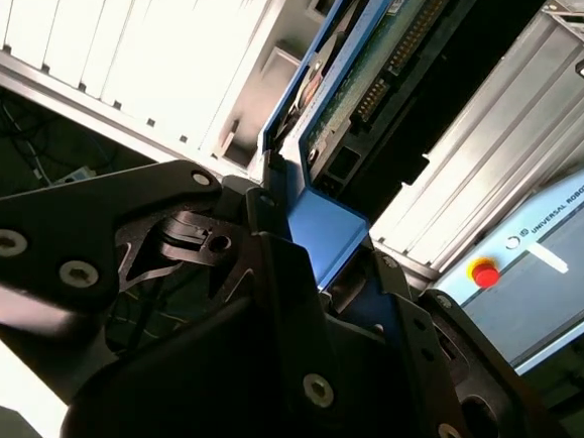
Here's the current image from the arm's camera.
What depth would a depth sensor at the camera report for the point at (228, 310)? A rough figure will do. -> 82 millimetres.
What depth would a depth sensor at the camera report for the point at (108, 23)? A rough figure will do. -> 396 millimetres.
What depth would a depth sensor at the camera report for the point at (432, 224)? A rough figure will do. -> 520 millimetres.
What depth would a depth sensor at the camera report for the point at (199, 23)? A rough figure will do. -> 400 millimetres.
What depth would a depth sensor at the camera report for the point at (138, 39)? A rough figure will do. -> 405 millimetres.
What depth would a depth sensor at the camera report for the point at (413, 118)? A rough figure will do. -> 120 millimetres.
Please verify whether the lens is less than 300 millimetres from the point at (519, 167). True or false? -> False.
